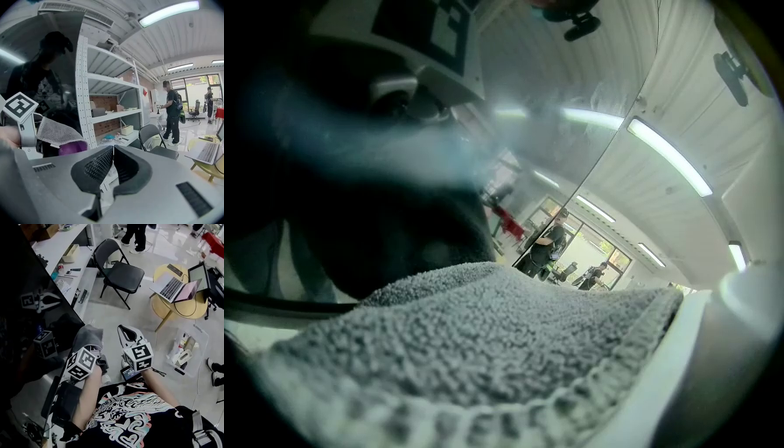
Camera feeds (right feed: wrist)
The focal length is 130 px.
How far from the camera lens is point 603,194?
2.90 m
